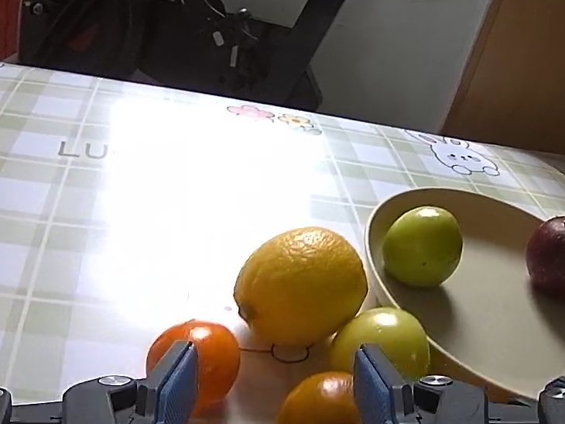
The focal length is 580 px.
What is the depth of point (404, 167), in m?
0.48
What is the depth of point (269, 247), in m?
0.26
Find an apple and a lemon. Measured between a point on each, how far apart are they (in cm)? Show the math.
Apple: pixel (395, 329), depth ~ 24.5 cm
Lemon: pixel (300, 284), depth ~ 25.2 cm
Offset in the image plane ~ 4.5 cm
Depth offset = 25.2 - 24.5 = 0.7 cm
Total distance = sqrt(offset in the image plane**2 + depth offset**2) = sqrt(4.5**2 + 0.7**2) = 4.6 cm
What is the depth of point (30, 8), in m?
1.17
